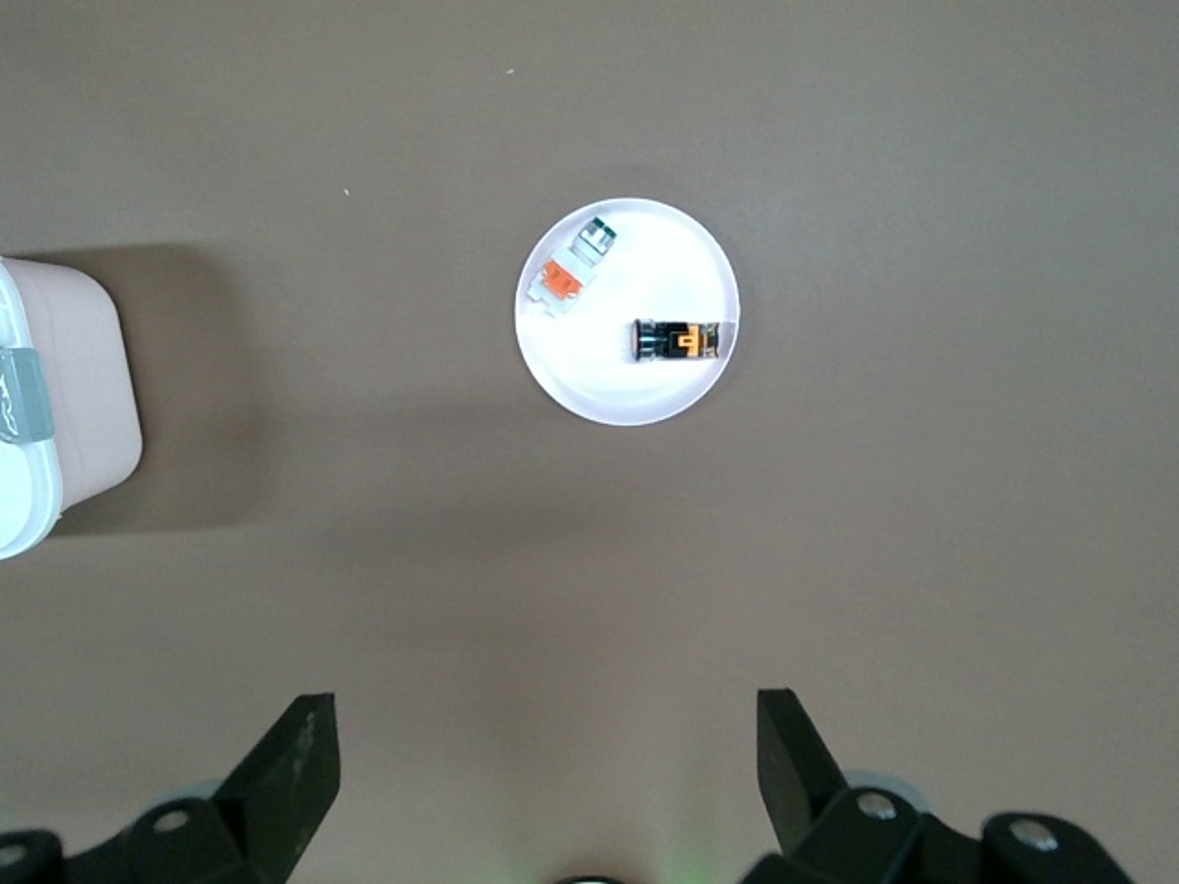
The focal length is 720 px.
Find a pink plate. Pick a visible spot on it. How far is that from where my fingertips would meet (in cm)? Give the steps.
Where the fingertips would meet: pixel (546, 704), depth ≈ 16.4 cm
Pink plate: pixel (627, 396), depth ≈ 61.5 cm
Forward = object depth − fingertip depth = 61.5 − 16.4 = 45.1 cm
Right of the fingertips ≈ 4.0 cm
Down from the fingertips ≈ -10.1 cm
Total distance = √(forward² + right² + down²) = √(45.1² + 4.0² + (-10.1)²) = 46.4 cm
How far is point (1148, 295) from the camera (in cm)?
57.4
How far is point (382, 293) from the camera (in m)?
0.613
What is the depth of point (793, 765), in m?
0.120
